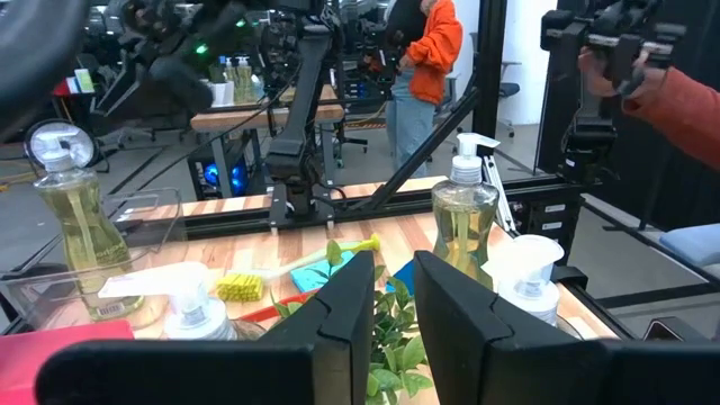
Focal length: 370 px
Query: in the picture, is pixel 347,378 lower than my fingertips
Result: yes
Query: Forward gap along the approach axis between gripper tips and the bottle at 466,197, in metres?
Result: about 0.228 metres
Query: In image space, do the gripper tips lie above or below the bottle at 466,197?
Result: below
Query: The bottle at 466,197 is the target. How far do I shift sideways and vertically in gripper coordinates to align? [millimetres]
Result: right by 86 millimetres, down by 54 millimetres
